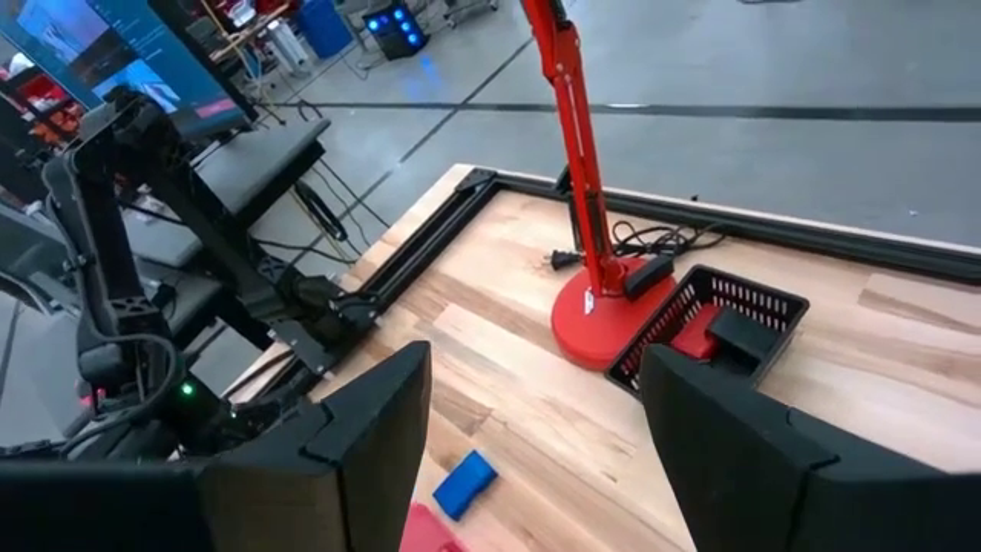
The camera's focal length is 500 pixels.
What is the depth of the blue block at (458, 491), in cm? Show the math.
Actual span ≈ 6.1 cm
Edge pixels: (443, 509), (484, 462)
Span in pixels = √((484 - 443)² + (509 - 462)²) = 62 px
Depth = focal length · actual span / span in pixels = 500 · 6.1 / 62 = 49.2 cm
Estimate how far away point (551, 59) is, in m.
0.414
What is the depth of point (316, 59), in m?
6.207
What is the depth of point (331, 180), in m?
3.717
